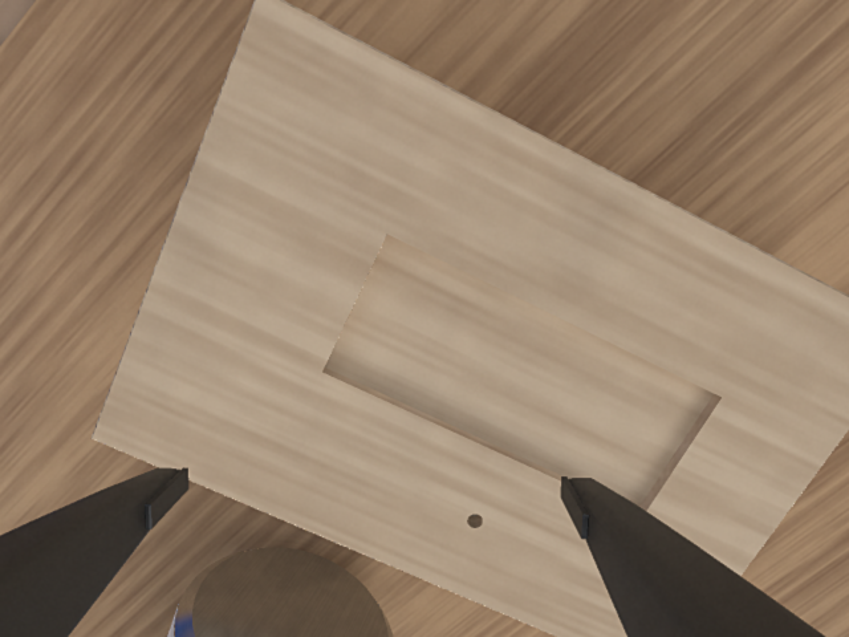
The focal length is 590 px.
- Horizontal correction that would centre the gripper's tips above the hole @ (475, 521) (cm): 3.3 centimetres
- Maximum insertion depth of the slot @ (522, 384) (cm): 0.4 centimetres
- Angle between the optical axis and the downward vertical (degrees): 15 deg
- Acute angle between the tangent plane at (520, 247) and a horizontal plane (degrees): 0 deg
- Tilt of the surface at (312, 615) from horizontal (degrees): 90 deg
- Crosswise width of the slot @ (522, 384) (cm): 3.8 centimetres
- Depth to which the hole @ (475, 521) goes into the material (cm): 0.5 centimetres
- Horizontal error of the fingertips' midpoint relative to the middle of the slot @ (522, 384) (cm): 3.8 centimetres
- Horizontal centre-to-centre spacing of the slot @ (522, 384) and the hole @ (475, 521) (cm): 4.0 centimetres
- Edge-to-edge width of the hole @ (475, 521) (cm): 0.4 centimetres
